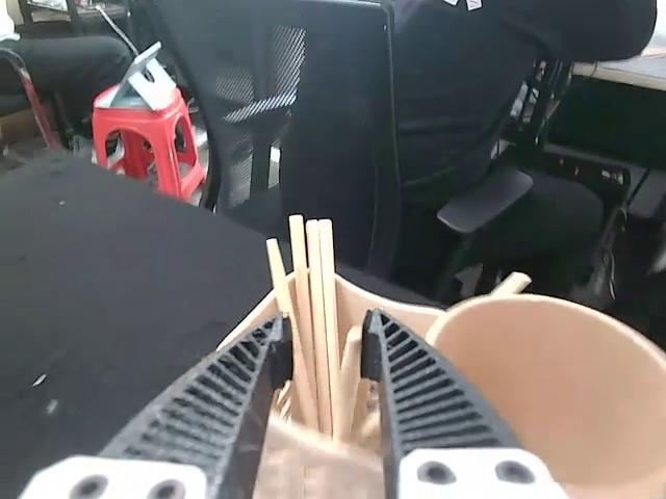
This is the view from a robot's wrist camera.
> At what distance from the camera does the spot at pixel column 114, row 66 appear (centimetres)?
Its depth is about 168.8 centimetres.
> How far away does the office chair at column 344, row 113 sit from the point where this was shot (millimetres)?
593 millimetres from the camera.
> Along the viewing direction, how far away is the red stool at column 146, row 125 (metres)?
1.496 metres from the camera.
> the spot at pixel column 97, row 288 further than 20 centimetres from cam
Yes
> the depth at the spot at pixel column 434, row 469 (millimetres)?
Its depth is about 77 millimetres.
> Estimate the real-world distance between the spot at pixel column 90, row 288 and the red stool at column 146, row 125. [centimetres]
The distance is about 123.7 centimetres.
